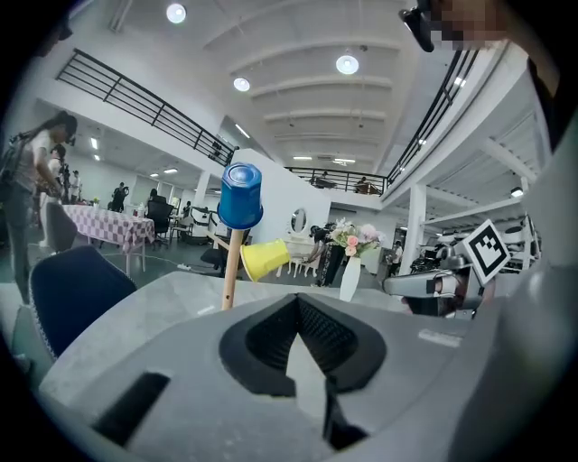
How far does the surface at x=259, y=261 lie from the point of view of this shot (feet)? Format: JSON
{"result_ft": 0.7}

How far does the surface at x=217, y=260 lie from the point of view of this shot (feet)? Format: JSON
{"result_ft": 5.1}

How far does the surface at x=298, y=148 lie from the point of view of this shot (feet)? Format: JSON
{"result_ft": 24.9}

How far does the surface at x=200, y=140 lie from the point of view of this shot (feet)? Format: JSON
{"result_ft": 11.5}

How far does the surface at x=255, y=149 lie from the point of view of this shot (feet)? Format: JSON
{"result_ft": 22.2}

How far does the surface at x=413, y=221 lie from the point of view of this shot (feet)? Format: JSON
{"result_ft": 6.8}

Estimate depth: the surface at x=349, y=205. Measure in feet. Format: JSON
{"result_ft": 15.9}

